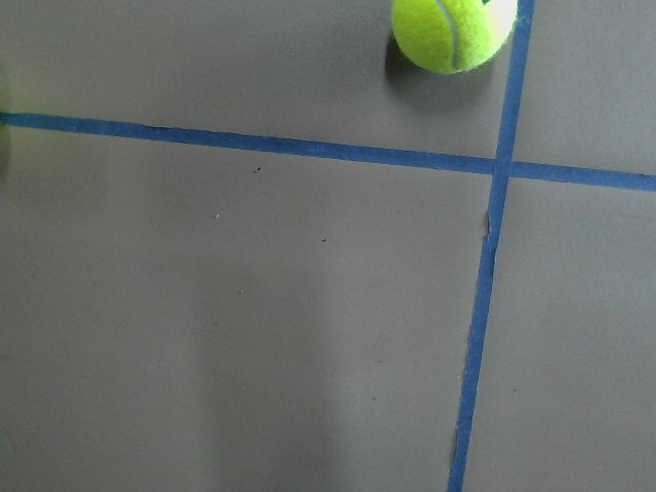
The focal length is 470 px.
Quick one: depth of the surface at (51, 416) in m? No need to be exact.
=> 0.35 m
Looking at this photo, what's the depth of the surface at (111, 248) in m? No need to be exact.
=> 0.33 m
Along the viewing direction, how far away is the surface at (405, 107) in m? No need to be exact.
=> 0.31 m
what is distance of the surface at (439, 437) to the camera
Measure in m. No need to be exact.
=> 0.33 m
